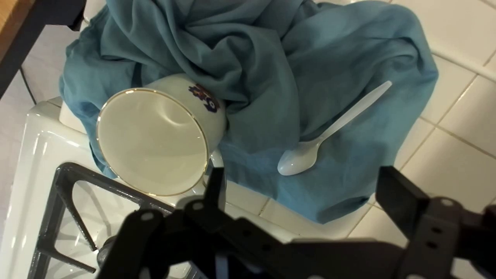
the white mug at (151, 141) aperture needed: 85 mm
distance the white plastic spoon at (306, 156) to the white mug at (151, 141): 154 mm
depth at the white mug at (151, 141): 223 mm
